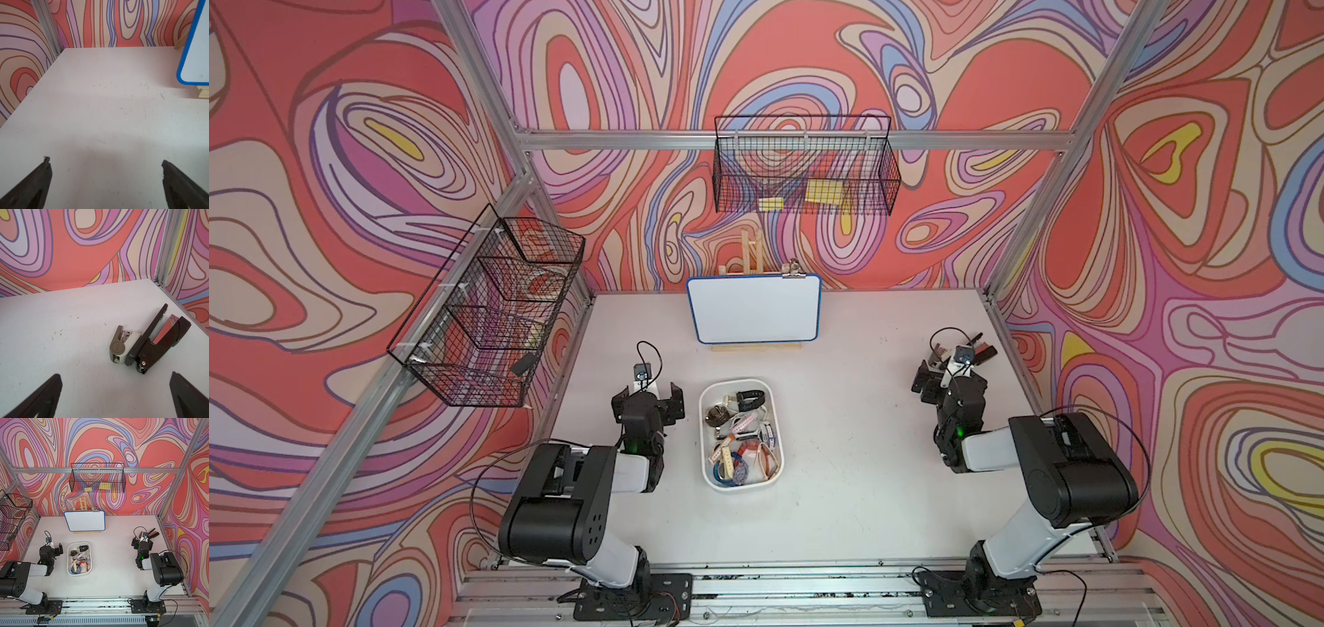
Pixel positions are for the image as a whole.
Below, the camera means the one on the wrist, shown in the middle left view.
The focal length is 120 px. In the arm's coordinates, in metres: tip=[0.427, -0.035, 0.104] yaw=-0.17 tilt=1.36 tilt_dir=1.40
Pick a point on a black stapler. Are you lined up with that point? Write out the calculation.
Black stapler: pixel (158, 339)
Going straight down, the gripper lands at: (118, 413)
Error right in the picture ≈ 0.075 m
Error up in the picture ≈ 0.100 m
Picture right, in the arm's axes = (cos(yaw), sin(yaw)) = (cos(-0.17), sin(-0.17)) = (0.986, -0.169)
Picture up, in the arm's axes = (-sin(yaw), cos(yaw)) = (0.169, 0.986)
Move = error right · picture right + error up · picture up = 0.075 · (0.986, -0.169) + 0.100 · (0.169, 0.986) = (0.091, 0.086) m
Target = tip + move = (0.427, -0.035) + (0.091, 0.086) = (0.518, 0.051) m
Distance to move = √(0.091² + 0.086²) = 0.125 m
Lined up (within 0.02 m)? 0.125 ≥ 0.02, so no
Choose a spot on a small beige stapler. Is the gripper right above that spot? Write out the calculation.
Small beige stapler: pixel (122, 346)
Going straight down, the gripper lands at: (118, 413)
Error right in the picture ≈ 0.007 m
Error up in the picture ≈ 0.079 m
Picture right, in the arm's axes = (cos(yaw), sin(yaw)) = (cos(-0.17), sin(-0.17)) = (0.986, -0.169)
Picture up, in the arm's axes = (-sin(yaw), cos(yaw)) = (0.169, 0.986)
Move = error right · picture right + error up · picture up = 0.007 · (0.986, -0.169) + 0.079 · (0.169, 0.986) = (0.020, 0.077) m
Target = tip + move = (0.427, -0.035) + (0.020, 0.077) = (0.447, 0.042) m
Distance to move = √(0.020² + 0.077²) = 0.080 m
Lined up (within 0.02 m)? 0.080 ≥ 0.02, so no
